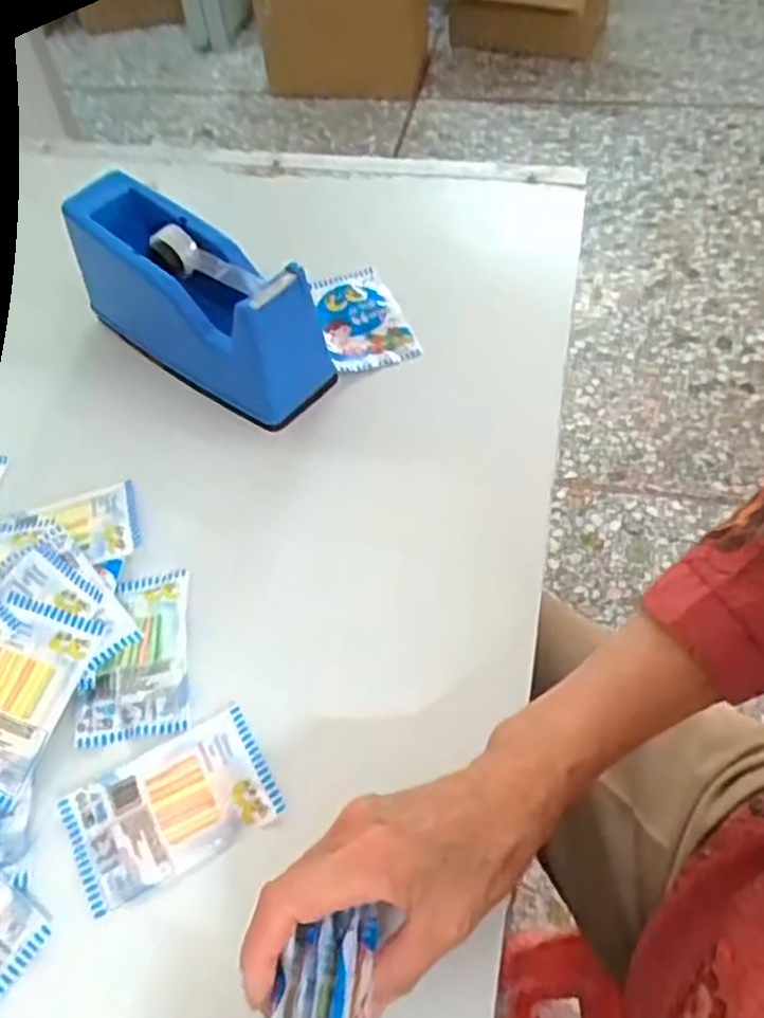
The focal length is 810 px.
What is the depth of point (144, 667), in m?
0.453
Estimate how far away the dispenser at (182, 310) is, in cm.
57.5
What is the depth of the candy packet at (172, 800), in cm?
41.7
